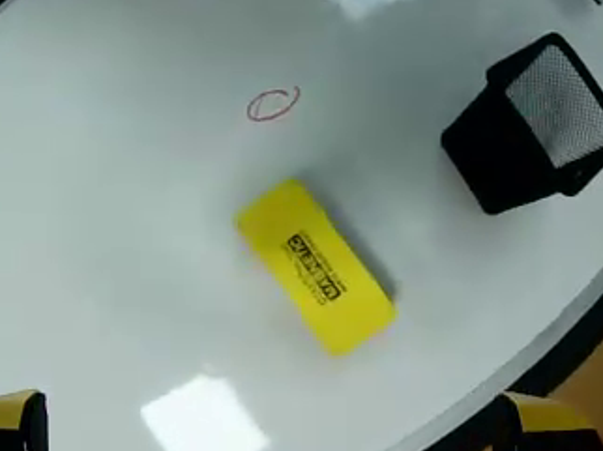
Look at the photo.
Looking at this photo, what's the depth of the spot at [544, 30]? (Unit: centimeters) That's 28.9 centimeters.
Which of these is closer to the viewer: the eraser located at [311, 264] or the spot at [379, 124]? The eraser located at [311, 264] is the nearer one.
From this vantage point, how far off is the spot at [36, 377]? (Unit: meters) The camera is 0.250 meters from the spot at [36, 377].
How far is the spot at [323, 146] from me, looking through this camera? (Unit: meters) Maybe 0.274 meters.
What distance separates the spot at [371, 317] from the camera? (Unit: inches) About 9.2 inches.
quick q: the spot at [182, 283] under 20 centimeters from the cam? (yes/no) No.
